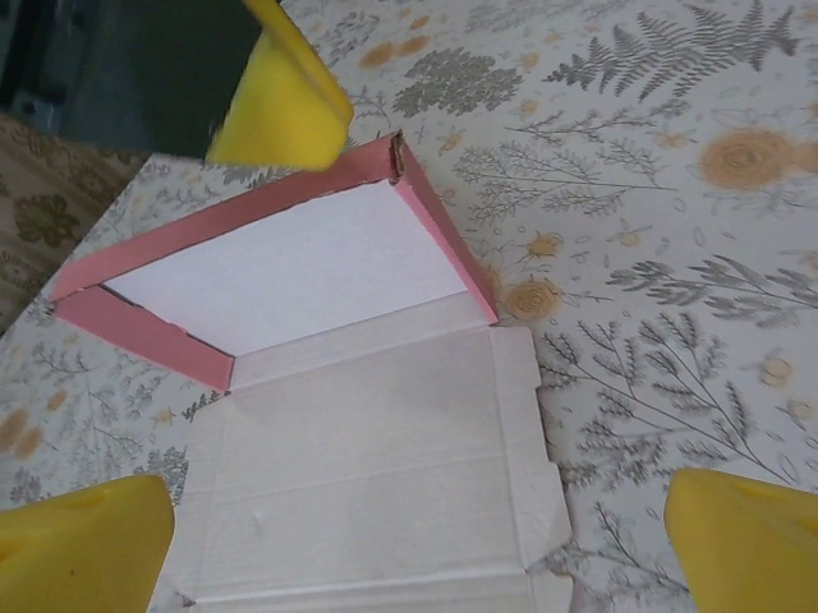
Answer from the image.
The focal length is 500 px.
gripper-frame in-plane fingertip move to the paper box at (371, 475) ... 23 millimetres to the left / 128 millimetres down.
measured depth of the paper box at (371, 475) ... 273 millimetres.
